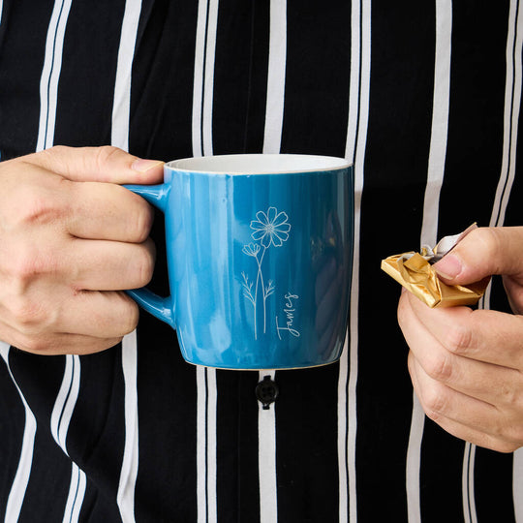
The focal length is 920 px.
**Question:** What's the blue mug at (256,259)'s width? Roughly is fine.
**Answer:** 0.09 meters

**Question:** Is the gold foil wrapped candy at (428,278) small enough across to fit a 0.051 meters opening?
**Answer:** yep

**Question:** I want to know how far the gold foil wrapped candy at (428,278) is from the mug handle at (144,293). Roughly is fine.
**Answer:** 0.13 meters

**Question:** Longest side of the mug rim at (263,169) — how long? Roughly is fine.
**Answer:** 0.09 meters

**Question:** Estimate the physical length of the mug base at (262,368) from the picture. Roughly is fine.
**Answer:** 0.07 meters

